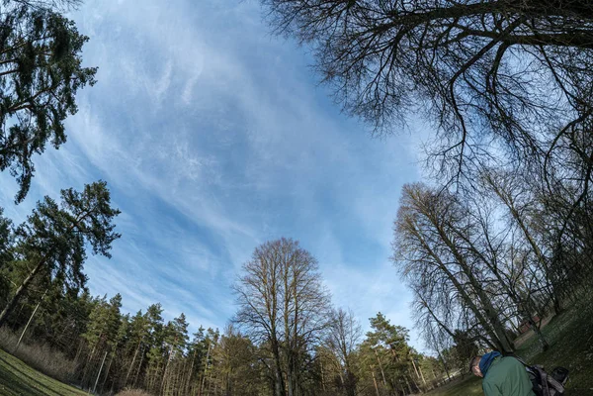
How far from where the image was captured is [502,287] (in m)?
5.70

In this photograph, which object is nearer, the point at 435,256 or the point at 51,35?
the point at 51,35

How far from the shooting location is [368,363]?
1478 inches

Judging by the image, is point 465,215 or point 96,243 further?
point 96,243

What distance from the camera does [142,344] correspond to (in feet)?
166

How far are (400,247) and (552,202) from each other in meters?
9.22

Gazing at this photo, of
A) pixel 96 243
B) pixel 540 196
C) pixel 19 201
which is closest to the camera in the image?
pixel 540 196

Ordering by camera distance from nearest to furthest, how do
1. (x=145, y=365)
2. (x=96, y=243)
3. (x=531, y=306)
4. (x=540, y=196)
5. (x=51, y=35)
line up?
(x=540, y=196)
(x=531, y=306)
(x=51, y=35)
(x=96, y=243)
(x=145, y=365)

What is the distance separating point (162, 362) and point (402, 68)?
60.5 metres

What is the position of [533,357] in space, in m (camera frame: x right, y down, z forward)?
(9.01, 6.08, 10.45)

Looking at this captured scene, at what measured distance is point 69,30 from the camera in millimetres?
7320

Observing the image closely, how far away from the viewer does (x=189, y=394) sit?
4747 centimetres

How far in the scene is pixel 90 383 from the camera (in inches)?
1639

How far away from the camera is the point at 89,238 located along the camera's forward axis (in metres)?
16.8

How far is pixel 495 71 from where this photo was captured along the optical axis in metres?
3.08

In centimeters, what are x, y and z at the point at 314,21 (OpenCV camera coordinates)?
(22, -212, 329)

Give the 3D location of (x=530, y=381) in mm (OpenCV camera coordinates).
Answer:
(2246, 1762, 2637)

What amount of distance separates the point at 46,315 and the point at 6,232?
30.6 metres

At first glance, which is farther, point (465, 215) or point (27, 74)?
point (27, 74)

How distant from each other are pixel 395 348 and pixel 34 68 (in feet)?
141

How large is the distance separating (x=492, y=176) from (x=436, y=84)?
1536mm

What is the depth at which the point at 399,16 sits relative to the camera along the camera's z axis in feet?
9.57

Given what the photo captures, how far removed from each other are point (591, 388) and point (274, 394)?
1371 centimetres
